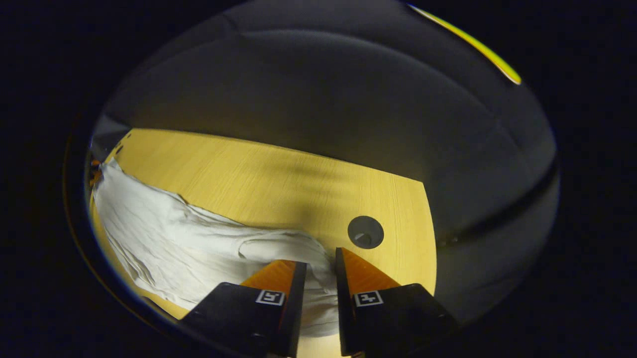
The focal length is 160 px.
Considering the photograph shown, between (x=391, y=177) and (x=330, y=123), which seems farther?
(x=391, y=177)

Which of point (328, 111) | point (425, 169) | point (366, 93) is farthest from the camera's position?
point (425, 169)

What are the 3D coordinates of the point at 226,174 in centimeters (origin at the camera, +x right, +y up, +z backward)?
(-17.1, 1.7, -25.6)

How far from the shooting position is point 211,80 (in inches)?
6.94

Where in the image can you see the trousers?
[169, 243]

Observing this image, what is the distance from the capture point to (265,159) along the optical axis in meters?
0.301

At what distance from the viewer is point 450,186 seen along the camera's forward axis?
31.0 cm

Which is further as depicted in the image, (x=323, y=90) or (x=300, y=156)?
(x=300, y=156)

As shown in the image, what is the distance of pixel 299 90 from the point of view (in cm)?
19.9

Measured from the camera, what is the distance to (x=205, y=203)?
20.9cm

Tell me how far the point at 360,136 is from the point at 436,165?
19.1cm

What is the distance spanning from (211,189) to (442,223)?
0.617 m

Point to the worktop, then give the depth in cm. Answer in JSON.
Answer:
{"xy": [259, 174], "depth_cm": 27.5}

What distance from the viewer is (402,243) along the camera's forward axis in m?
0.241

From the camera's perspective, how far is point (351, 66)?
0.476 ft

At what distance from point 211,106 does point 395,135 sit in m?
0.374

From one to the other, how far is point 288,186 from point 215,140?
9.10 inches

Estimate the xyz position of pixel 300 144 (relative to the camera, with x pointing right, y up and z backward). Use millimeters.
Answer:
(-39, 91, -320)

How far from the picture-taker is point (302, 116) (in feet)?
0.819
